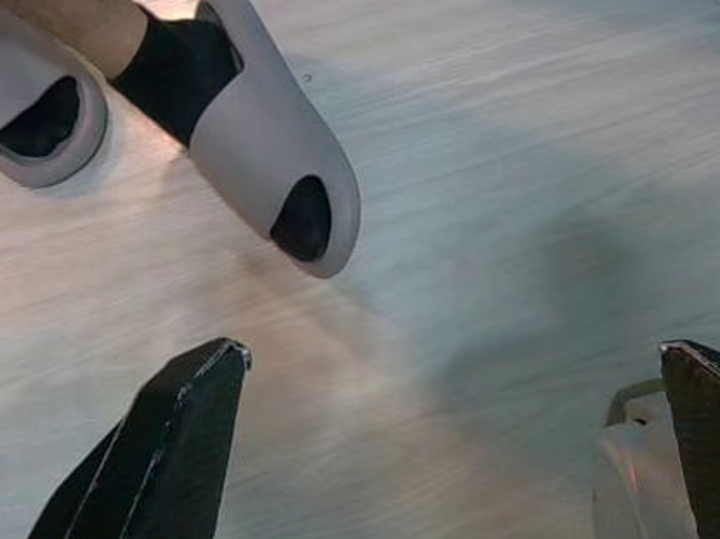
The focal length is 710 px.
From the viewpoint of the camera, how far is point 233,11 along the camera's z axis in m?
0.57

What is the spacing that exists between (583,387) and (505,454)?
83mm

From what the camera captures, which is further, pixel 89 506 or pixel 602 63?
pixel 602 63

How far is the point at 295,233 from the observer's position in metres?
0.52

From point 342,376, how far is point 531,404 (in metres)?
0.15

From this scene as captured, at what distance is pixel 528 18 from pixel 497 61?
6.1 centimetres

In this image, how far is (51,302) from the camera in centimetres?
58.4

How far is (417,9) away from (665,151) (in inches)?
10.60

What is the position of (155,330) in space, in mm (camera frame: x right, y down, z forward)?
(-164, 48, 573)

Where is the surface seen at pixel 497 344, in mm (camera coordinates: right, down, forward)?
(109, 60, 563)

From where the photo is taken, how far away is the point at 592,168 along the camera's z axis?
613 millimetres

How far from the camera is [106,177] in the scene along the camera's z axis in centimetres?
62.0

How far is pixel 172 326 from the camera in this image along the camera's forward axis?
0.57 metres

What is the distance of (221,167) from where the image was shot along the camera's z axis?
531 millimetres

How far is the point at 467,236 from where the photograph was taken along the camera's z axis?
59.4 cm

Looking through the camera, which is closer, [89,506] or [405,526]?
[89,506]

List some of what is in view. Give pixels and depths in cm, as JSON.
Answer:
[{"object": "pale wood floor", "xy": [535, 184], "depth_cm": 60.8}]
